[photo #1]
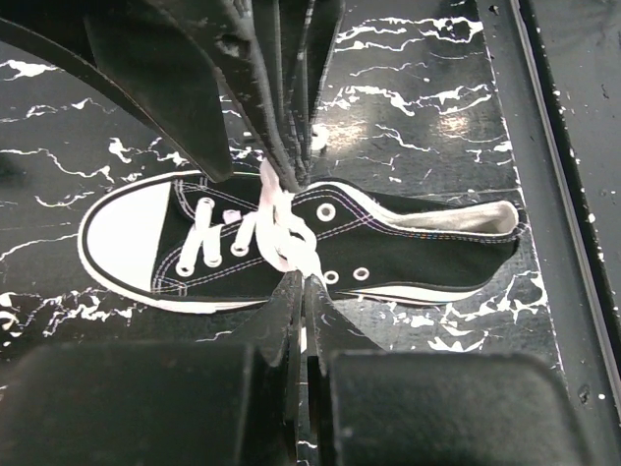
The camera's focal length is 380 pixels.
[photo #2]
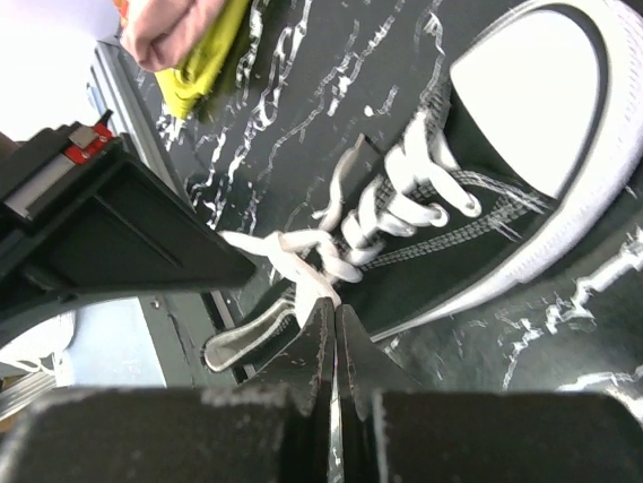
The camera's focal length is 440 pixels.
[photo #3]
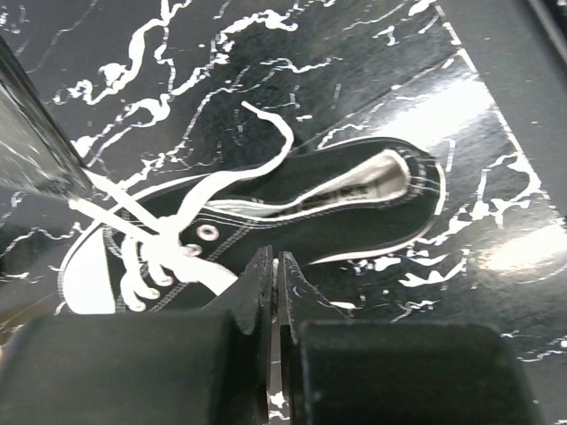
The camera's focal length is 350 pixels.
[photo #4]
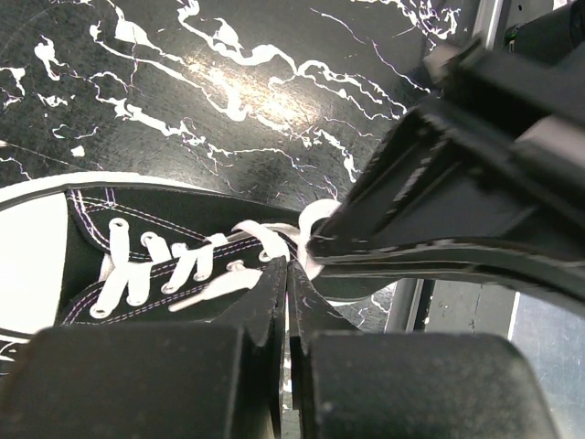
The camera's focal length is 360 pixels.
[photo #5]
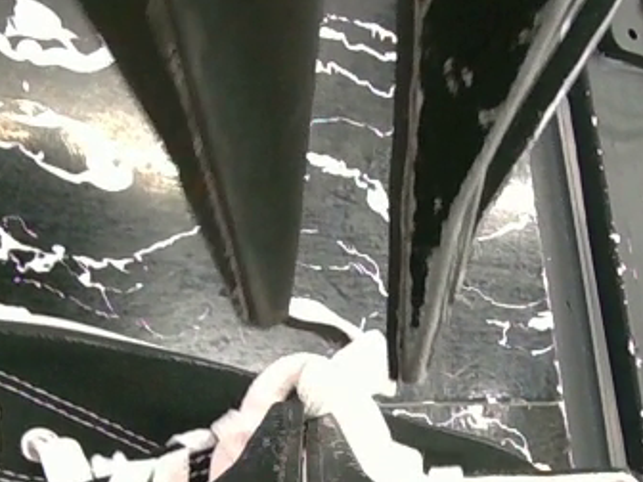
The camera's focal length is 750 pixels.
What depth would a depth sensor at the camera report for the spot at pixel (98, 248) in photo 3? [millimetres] Close to 230 mm.
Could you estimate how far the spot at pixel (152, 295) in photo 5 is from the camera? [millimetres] Somewhere near 229 mm.
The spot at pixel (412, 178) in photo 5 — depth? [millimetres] It's 95 mm away.
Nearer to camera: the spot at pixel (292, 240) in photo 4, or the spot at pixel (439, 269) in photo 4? The closer one is the spot at pixel (439, 269) in photo 4.
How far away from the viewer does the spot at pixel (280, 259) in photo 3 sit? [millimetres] Approximately 132 mm.
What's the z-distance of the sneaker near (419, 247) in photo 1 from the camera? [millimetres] I'd estimate 210 mm.
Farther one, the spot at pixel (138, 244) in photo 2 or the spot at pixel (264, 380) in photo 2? The spot at pixel (138, 244) in photo 2 lies farther out.
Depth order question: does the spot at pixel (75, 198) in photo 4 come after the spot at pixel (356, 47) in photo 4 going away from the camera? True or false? false
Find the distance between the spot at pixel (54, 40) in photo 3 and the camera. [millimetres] Depth: 274 mm.
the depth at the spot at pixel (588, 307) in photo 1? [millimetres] I'd say 264 mm.
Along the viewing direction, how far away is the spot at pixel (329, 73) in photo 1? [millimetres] Roughly 294 mm from the viewpoint.
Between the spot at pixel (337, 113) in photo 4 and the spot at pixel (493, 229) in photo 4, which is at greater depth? That would be the spot at pixel (337, 113) in photo 4.
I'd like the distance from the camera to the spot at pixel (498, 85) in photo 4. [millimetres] Somewhere near 112 mm.
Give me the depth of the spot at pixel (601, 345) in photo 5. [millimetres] Estimated at 316 mm.
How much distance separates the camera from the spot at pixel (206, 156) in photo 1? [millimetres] It's 178 mm away.
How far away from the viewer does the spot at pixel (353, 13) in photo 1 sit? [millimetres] Its depth is about 307 mm.
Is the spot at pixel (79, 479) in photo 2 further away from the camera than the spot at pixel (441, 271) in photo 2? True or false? false
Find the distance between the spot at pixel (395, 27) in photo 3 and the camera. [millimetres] 192 mm, roughly.
